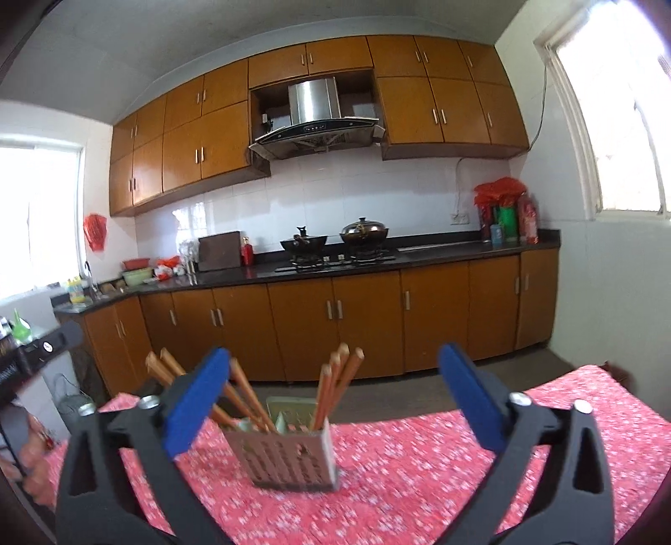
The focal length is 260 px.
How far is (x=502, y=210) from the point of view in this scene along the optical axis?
1.571 meters

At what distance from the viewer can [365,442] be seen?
0.364 metres

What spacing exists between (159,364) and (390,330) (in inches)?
53.33

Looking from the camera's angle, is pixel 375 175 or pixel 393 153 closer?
pixel 393 153

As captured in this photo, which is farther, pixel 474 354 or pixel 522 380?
pixel 474 354

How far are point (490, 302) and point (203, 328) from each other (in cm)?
182.8

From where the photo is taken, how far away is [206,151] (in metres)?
1.547

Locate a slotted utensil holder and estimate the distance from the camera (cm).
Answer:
(289, 454), 25.0 cm

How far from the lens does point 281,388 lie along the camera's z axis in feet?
5.138

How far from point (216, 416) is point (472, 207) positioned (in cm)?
208.7

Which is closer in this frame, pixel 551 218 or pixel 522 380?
pixel 522 380

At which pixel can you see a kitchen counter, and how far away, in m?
(440, 255), 1.386 m

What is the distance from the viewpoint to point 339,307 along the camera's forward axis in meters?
1.434

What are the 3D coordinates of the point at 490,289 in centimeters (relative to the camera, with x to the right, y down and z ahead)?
(91.7, 9.8, 133.7)

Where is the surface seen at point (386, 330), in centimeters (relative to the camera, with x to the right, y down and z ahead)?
(29.4, 33.2, 143.9)

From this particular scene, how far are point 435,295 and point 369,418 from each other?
2.511 ft

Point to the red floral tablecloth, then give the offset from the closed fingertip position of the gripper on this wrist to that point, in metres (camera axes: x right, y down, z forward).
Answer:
[419,469], offset (0.124, 0.255, 0.156)

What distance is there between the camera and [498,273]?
4.315 feet

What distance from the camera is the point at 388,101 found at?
139.4 cm

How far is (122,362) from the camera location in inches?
50.33
